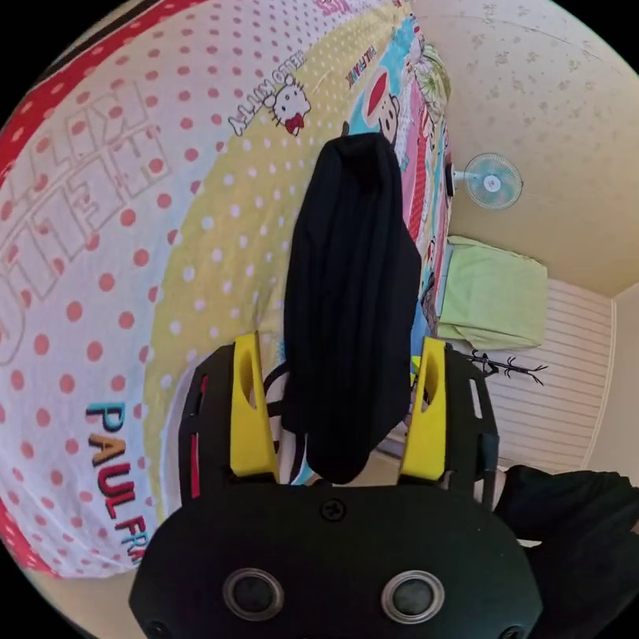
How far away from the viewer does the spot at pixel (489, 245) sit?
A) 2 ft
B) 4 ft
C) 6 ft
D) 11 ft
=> C)
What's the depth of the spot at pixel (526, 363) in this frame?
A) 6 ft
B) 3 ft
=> A)
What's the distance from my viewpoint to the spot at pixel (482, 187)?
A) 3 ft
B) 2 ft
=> A)
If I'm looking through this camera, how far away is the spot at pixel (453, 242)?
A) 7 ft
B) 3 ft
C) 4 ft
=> A)
